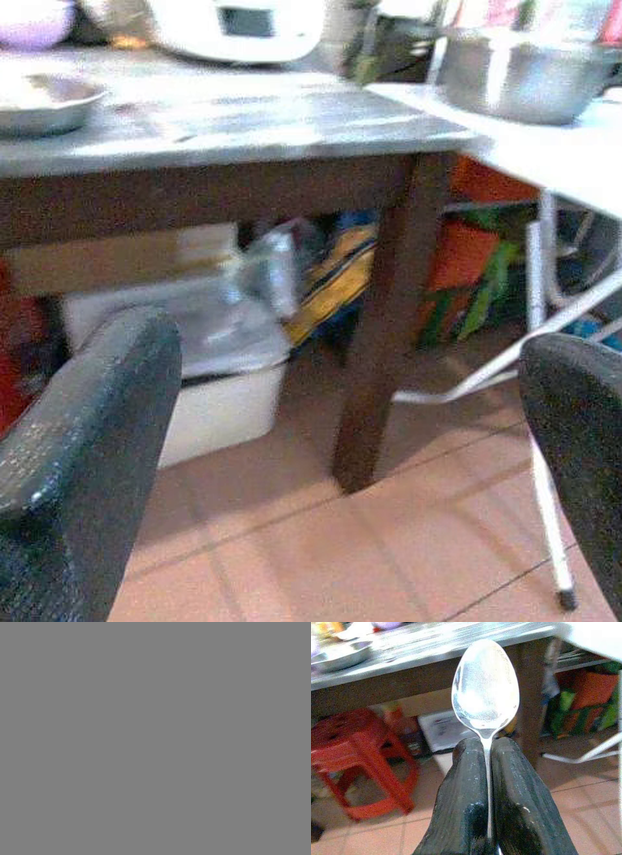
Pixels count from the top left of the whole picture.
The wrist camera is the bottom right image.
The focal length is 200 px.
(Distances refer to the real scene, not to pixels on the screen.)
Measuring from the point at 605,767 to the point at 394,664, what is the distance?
3.295 feet

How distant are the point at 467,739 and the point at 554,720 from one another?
3.293ft

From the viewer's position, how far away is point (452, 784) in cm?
6.4

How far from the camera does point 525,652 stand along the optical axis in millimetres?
444

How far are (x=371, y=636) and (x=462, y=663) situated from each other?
0.769 metres

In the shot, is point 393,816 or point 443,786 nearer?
point 443,786

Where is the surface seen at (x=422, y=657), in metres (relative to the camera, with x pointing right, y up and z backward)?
(-0.088, 0.162, -0.408)

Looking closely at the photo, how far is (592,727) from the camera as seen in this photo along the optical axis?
3.347 feet

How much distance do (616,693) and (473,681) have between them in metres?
1.034

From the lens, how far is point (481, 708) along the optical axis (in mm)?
116

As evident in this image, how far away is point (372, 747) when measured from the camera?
75.5 cm

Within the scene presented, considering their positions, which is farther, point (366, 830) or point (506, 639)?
point (366, 830)

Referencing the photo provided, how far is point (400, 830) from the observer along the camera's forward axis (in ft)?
2.865

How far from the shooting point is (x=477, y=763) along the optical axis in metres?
0.071

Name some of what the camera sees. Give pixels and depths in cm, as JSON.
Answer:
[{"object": "spoon", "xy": [485, 690], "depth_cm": 11.7}]

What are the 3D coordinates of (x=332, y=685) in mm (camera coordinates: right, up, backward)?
(-288, 109, -425)

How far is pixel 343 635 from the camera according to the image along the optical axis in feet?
2.513
